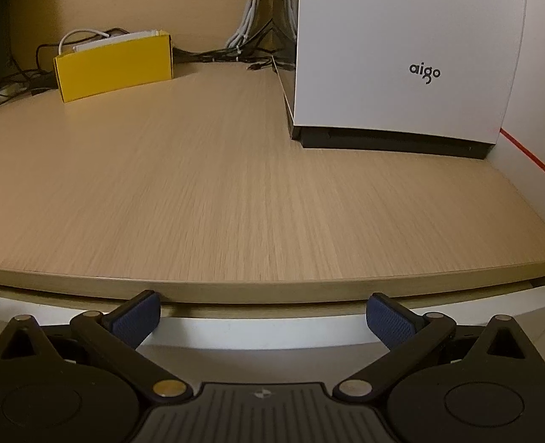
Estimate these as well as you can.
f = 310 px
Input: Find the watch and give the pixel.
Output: I don't see a watch.
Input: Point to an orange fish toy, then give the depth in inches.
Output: No orange fish toy in view, so I can't say.
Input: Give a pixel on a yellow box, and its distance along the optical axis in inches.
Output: [115, 66], 16.6in
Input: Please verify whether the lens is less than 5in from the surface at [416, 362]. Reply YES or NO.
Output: YES
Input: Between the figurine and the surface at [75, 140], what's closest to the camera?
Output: I don't see any figurine in this image.
